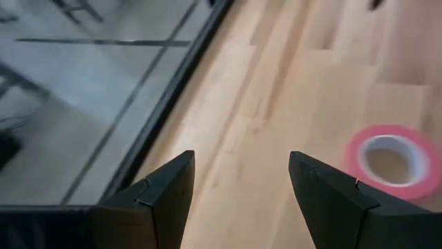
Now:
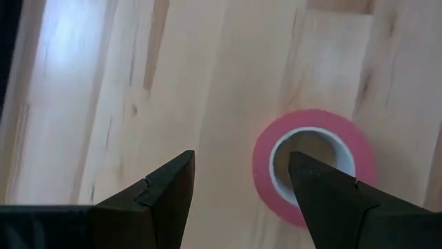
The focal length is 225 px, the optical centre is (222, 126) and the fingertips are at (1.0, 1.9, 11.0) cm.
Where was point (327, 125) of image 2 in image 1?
[399, 133]
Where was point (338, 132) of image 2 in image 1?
[409, 137]
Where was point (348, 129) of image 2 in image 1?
[416, 136]
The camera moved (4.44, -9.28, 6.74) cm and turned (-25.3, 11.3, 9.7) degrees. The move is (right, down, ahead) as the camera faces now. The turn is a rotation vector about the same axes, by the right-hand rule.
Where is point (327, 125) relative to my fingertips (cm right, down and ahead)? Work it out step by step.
In image 1: (399, 133)
Lens distortion: small
With the camera's turn undone = (399, 133) rotated by (25.3, -11.3, -9.7) degrees = (341, 7)
Shift in y = 7 − 125 = -118 px
Pixels from centre = 7 − 126 = -119 px
Depth = (focal length × move down − pixels from centre × move ahead) / shift = (225 × (-9.28) − (-119) × 6.74) / (-118) = (-2088 − (-802.06)) / (-118) = -1285.94 / (-118) = 10.9 cm
Right of the camera = (x − centre x) × depth / focal length = (327 − 222) × 10.9 / 225 = 5.1 cm
Down from the camera = (y − centre y) × depth / focal length = (125 − 126) × 10.9 / 225 = 0.0 cm
From the fingertips = (right, down, depth) − fingertips = (5.1, 0.0, 10.9) − (1.0, 1.9, 11.0) = (4.1, -1.9, -0.1) cm
If I closed now, would that point be between the fingertips? no
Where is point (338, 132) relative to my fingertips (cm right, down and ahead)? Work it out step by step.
In image 1: (409, 137)
Lens distortion: small
With the camera's turn undone = (409, 137) rotated by (25.3, -11.3, -9.7) degrees = (349, 10)
Shift in y = 10 − 132 = -122 px
Pixels from centre = 10 − 126 = -116 px
Depth = (focal length × move down − pixels from centre × move ahead) / shift = (225 × (-9.28) − (-116) × 6.74) / (-122) = (-2088 − (-781.84)) / (-122) = -1306.16 / (-122) = 10.7 cm
Right of the camera = (x − centre x) × depth / focal length = (338 − 222) × 10.7 / 225 = 5.5 cm
Down from the camera = (y − centre y) × depth / focal length = (132 − 126) × 10.7 / 225 = 0.3 cm
From the fingertips = (right, down, depth) − fingertips = (5.5, 0.3, 10.7) − (1.0, 1.9, 11.0) = (4.5, -1.6, -0.3) cm
If I closed now, would that point be between the fingertips? maybe
